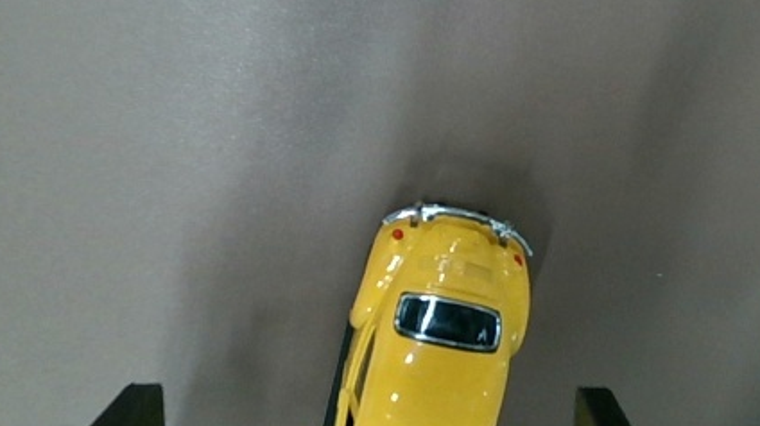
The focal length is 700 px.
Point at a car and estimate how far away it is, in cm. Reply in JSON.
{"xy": [440, 314], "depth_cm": 16.2}
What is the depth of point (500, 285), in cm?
16.7
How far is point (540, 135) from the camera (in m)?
0.190
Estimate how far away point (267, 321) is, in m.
0.196
